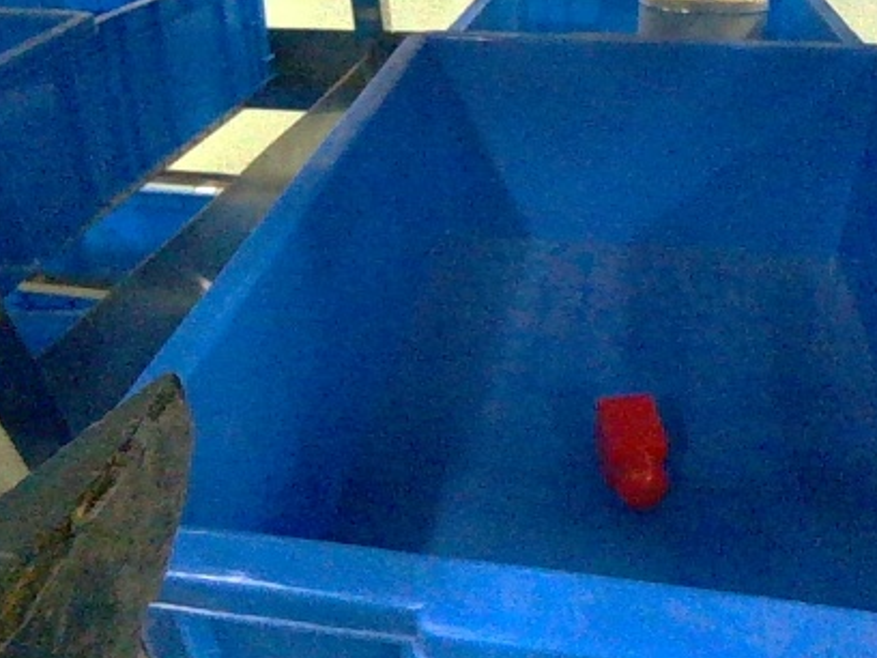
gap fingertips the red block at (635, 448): 14.7 in.
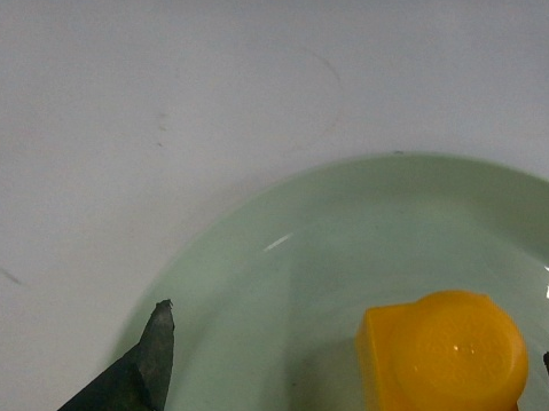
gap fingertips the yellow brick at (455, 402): 0.9 in.
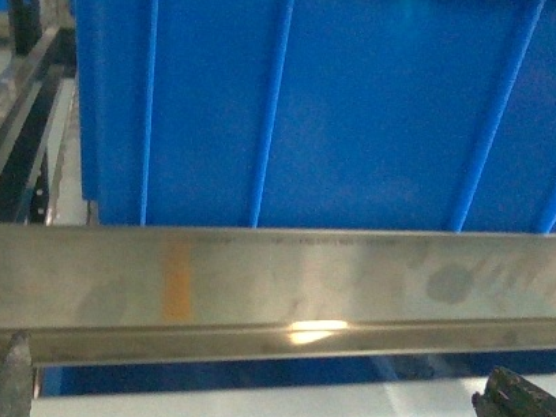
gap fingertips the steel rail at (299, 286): 9.8 in.
